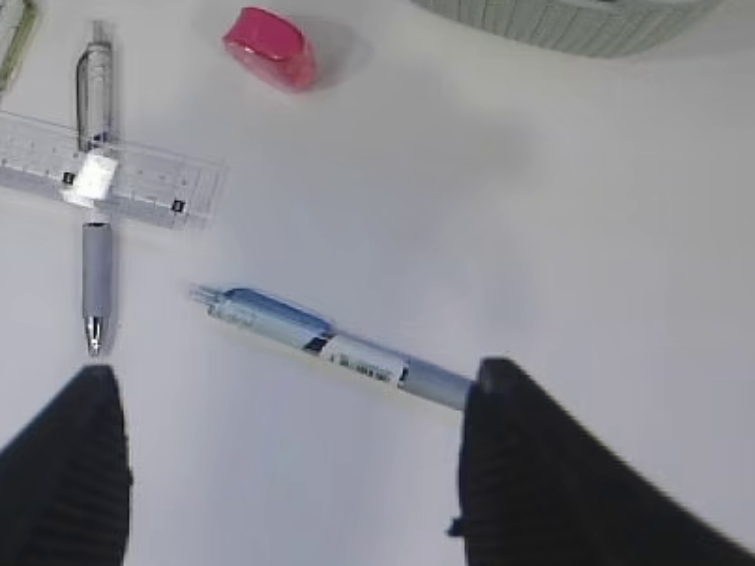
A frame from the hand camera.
**Question:** How far forward must the end effector still travel before its fingertips draw level with the pink sharpener seen at column 265, row 42? Round it.
**Answer:** About 27 cm

**Question:** How much more must the gripper move forward for its fingers to be level with the blue-grey pen seen at column 240, row 306? Round it.
**Answer:** About 23 cm

**Question:** Test item: indicate whether the blue-grey pen seen at column 240, row 306 is located left or right of the gripper.
**Answer:** Left

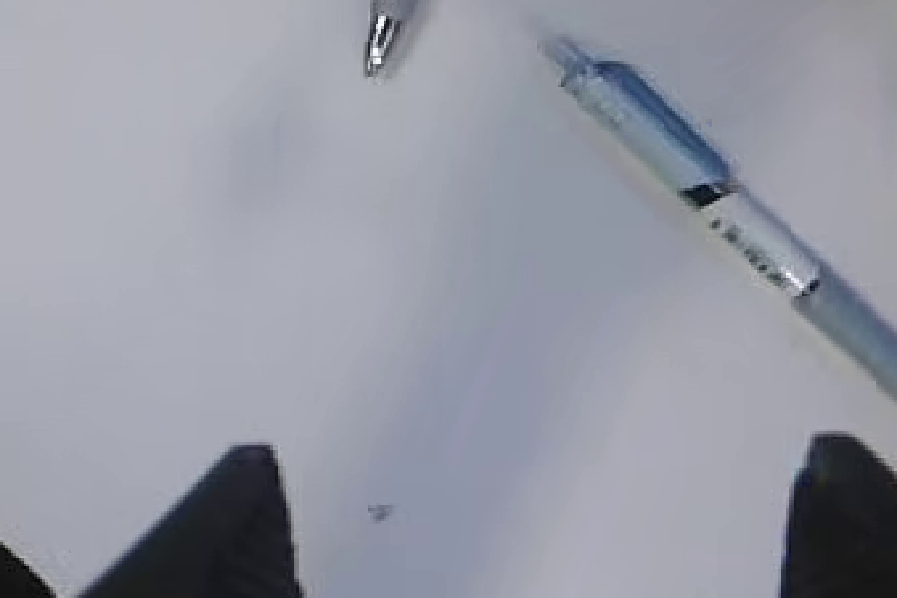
**Question:** How far forward must the end effector still travel before its fingertips draw level with the pen seen at column 609, row 88? Round it.
**Answer:** About 22 cm

**Question:** Test item: indicate whether the pen seen at column 609, row 88 is located left or right of the gripper.
**Answer:** Right

